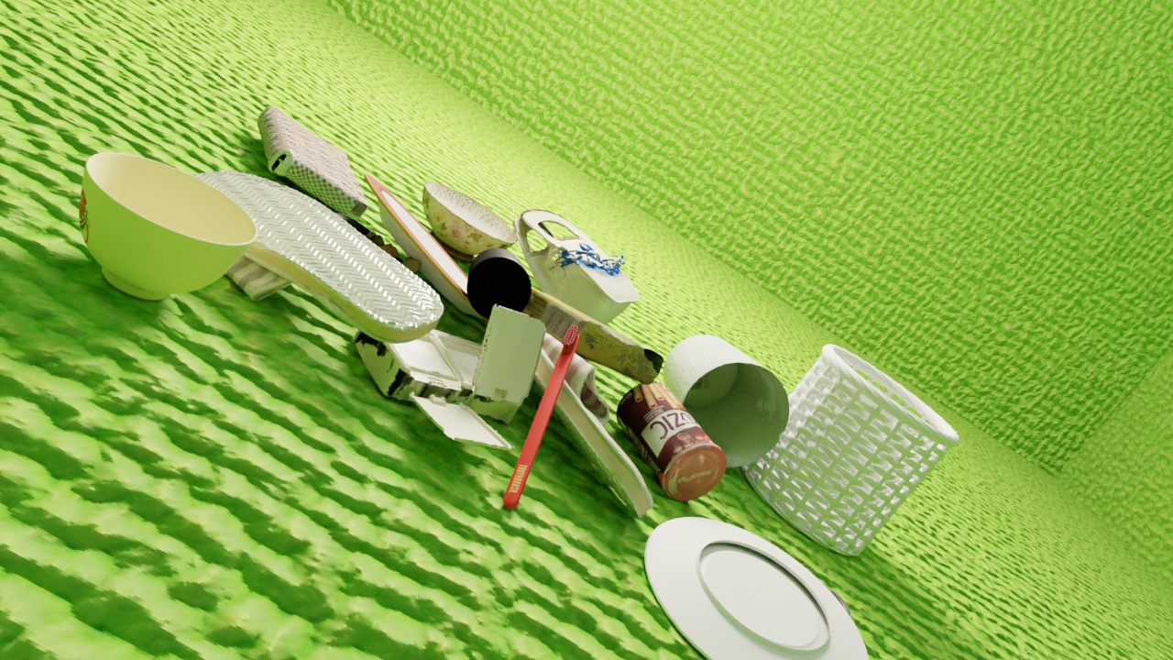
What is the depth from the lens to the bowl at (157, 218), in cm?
60.9
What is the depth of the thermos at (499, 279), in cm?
90.0
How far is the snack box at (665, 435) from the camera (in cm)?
88.3
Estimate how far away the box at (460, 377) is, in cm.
71.8
